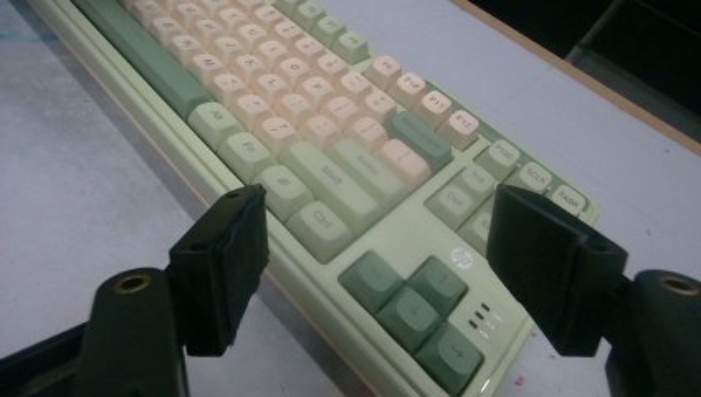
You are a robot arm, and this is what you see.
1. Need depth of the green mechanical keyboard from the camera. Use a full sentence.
The camera depth at the green mechanical keyboard is 0.161 m.
